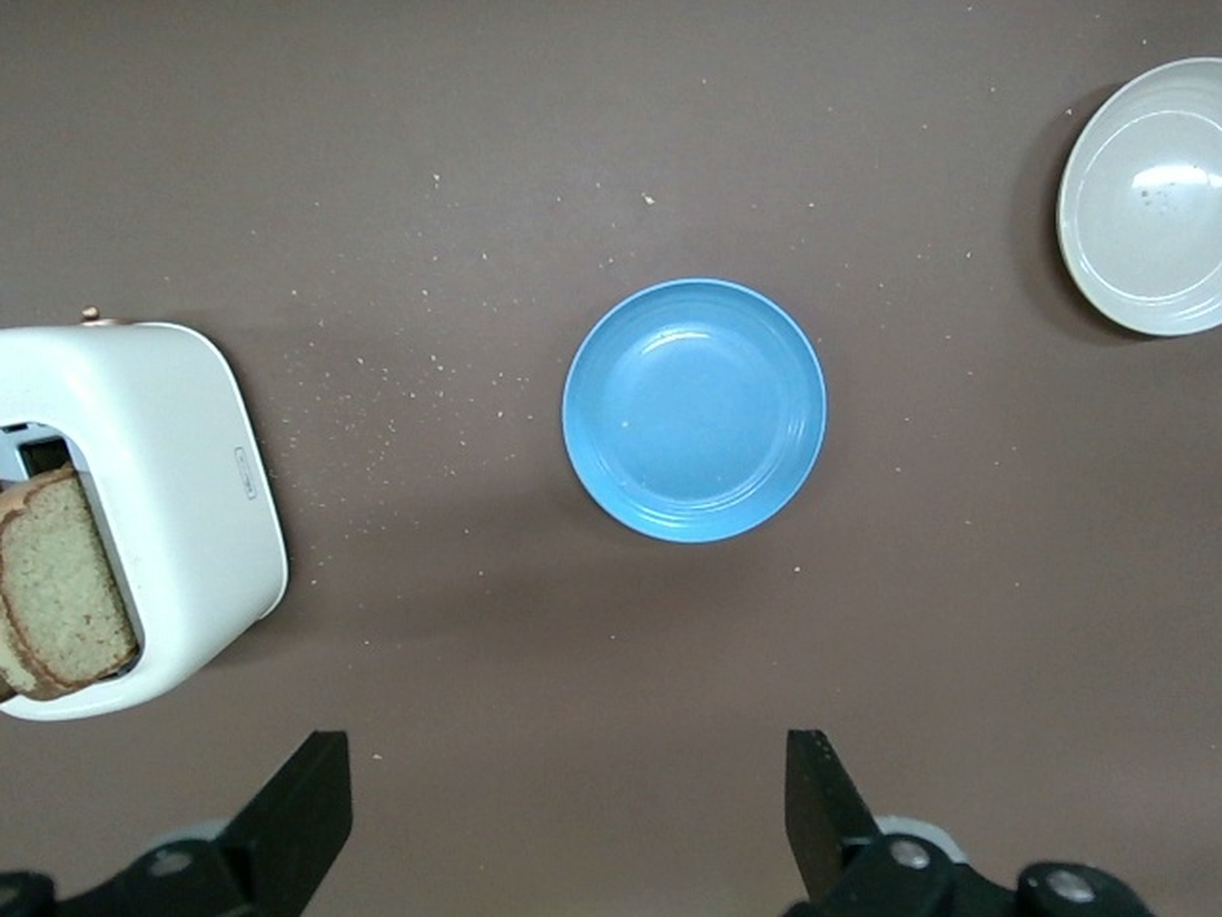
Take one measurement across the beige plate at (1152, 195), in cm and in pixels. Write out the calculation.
Actual size ≈ 18.1 cm
Edge pixels: (1138, 77), (1138, 331)
Apparent size = 331 − 77 = 254 px
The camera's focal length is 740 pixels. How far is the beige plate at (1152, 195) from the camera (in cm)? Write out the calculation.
Depth = focal length × actual size ÷ apparent size = 740 × 18.1 ÷ 254 = 52.7 cm
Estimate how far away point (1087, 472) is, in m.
0.607
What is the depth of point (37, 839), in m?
0.602
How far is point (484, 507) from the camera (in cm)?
57.8
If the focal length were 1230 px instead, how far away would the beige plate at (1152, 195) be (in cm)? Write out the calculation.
Depth = focal length × actual size ÷ apparent size = 1230 × 18.1 ÷ 254 = 87.6 cm
